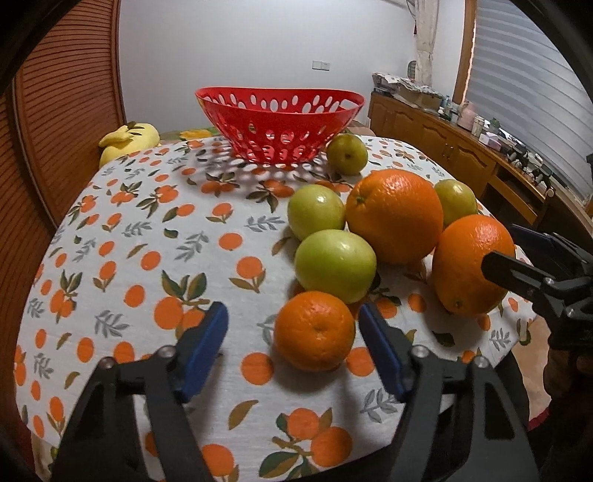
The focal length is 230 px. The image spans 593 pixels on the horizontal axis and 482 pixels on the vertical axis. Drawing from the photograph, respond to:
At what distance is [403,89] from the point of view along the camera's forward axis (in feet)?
4.782

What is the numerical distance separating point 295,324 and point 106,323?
0.151 metres

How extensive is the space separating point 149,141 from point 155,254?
99.0 centimetres

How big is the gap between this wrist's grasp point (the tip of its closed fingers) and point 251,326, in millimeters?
37

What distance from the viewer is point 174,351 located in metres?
0.068

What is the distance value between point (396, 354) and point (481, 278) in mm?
100

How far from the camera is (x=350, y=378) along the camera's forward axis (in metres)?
0.124

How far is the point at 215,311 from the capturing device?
0.341 ft

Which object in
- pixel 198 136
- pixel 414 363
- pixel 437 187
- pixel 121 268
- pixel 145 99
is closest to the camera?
pixel 414 363

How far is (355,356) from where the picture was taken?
5.31 inches

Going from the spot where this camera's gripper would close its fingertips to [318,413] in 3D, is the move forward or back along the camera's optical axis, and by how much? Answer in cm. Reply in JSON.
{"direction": "back", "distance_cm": 2.3}

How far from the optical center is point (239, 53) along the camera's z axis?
1.396 meters

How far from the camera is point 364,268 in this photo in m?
0.134

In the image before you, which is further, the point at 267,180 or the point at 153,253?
the point at 267,180

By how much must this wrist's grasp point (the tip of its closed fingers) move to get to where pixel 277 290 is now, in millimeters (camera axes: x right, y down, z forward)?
(-13, -2, 36)

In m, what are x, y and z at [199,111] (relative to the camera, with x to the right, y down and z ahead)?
(-0.879, -1.242, 1.703)

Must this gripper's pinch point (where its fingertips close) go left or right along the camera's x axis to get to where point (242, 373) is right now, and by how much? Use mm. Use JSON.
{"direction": "left", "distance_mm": 32}

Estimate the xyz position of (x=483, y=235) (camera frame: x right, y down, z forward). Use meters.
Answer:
(0.137, -0.007, 0.123)

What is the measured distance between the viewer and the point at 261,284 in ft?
0.554

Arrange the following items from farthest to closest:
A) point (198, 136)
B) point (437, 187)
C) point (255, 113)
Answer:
point (198, 136)
point (437, 187)
point (255, 113)

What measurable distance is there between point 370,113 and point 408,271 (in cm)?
244.5

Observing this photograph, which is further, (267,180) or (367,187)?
(267,180)

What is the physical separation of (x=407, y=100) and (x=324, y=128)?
6.261 feet

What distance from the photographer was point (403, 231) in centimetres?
14.3

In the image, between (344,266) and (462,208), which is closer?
(344,266)

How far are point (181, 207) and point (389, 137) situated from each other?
7.088 feet

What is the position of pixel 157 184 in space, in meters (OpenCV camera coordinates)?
(-0.185, -0.083, 0.259)
